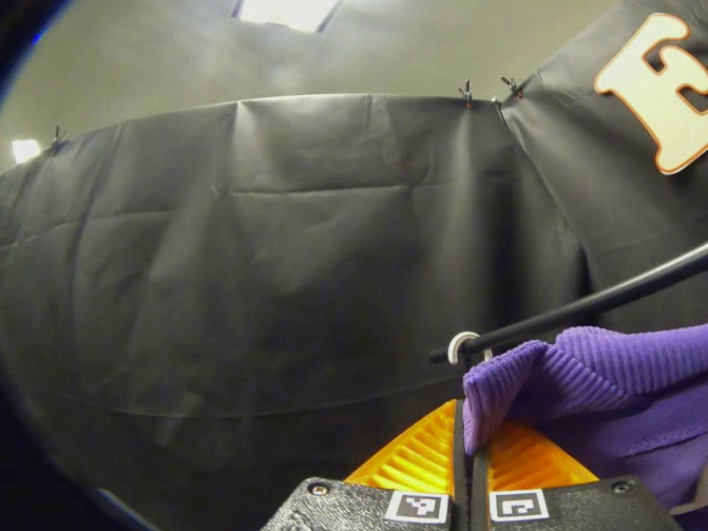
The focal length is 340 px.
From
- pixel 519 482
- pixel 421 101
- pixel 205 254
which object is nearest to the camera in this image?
pixel 519 482

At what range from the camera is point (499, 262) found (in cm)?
51.3

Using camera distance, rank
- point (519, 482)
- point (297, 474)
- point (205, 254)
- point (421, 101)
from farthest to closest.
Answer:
point (421, 101) > point (205, 254) > point (297, 474) > point (519, 482)

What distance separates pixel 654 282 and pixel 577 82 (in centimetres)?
66.2

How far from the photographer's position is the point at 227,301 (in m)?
0.453

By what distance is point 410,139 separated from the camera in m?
0.634

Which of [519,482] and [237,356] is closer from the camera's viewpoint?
[519,482]

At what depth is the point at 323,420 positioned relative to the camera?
39.6 cm

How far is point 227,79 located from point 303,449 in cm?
93.6

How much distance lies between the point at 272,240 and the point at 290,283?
8.2 cm

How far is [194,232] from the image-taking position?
19.48 inches

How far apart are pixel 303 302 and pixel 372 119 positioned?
0.452 metres

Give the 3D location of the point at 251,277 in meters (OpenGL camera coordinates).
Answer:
(-0.149, -0.020, -0.472)

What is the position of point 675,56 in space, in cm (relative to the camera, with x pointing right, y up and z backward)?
(49.1, 41.0, -25.6)

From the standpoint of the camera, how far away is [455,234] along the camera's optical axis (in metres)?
0.532

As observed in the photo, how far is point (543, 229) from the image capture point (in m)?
0.553

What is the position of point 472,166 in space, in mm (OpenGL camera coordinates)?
(228, 227, -615)

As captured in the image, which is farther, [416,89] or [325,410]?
[416,89]

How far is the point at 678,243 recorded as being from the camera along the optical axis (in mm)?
342

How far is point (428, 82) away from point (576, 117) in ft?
1.484

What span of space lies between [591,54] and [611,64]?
0.086 meters

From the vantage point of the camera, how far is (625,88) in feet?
1.269

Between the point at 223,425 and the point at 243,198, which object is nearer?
the point at 223,425
